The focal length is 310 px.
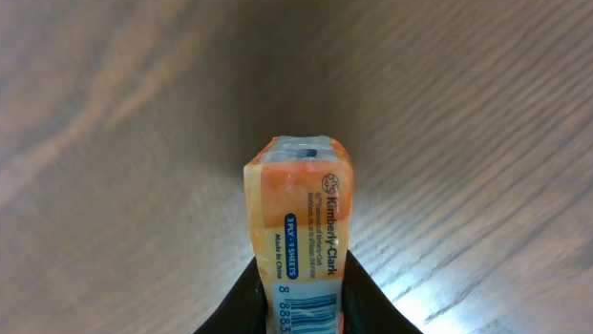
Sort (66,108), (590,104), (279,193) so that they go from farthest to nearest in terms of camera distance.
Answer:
(66,108)
(590,104)
(279,193)

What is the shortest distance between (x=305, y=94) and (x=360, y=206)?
0.057 meters

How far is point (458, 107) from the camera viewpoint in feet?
0.445

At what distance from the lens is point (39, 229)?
160 millimetres

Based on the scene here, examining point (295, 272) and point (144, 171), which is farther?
point (144, 171)

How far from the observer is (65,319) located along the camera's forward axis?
164mm

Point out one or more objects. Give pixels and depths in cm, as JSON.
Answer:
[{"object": "softer sheen", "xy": [301, 223], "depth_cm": 6.8}]

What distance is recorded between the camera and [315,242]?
6.9 cm

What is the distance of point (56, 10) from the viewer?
14.8cm

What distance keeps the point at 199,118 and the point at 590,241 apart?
18.5cm

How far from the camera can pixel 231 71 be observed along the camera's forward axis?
0.471 feet

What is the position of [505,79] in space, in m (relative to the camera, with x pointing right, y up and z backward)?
(0.091, 0.038, -0.133)

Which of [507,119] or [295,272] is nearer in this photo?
[295,272]

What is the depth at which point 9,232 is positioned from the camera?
162 millimetres

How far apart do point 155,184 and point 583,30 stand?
0.663ft

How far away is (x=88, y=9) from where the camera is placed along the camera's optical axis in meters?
0.147

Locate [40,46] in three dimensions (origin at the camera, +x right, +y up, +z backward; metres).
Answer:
(-0.126, 0.060, -0.151)

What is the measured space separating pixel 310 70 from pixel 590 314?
0.166 meters
